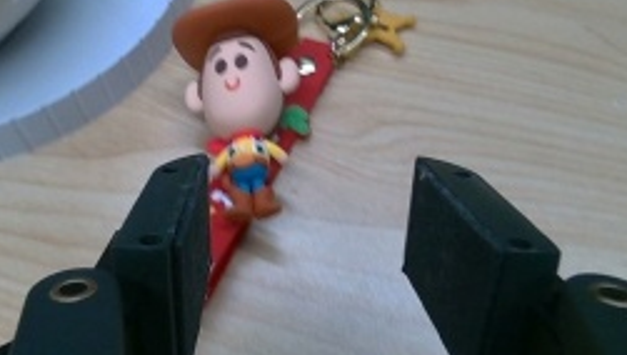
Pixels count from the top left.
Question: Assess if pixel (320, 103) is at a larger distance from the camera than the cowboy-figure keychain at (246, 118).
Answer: Yes

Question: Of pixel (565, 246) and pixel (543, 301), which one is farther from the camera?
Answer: Pixel (565, 246)

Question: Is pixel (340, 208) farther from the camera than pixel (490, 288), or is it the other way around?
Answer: Pixel (340, 208)

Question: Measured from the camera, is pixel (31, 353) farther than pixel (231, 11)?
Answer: No

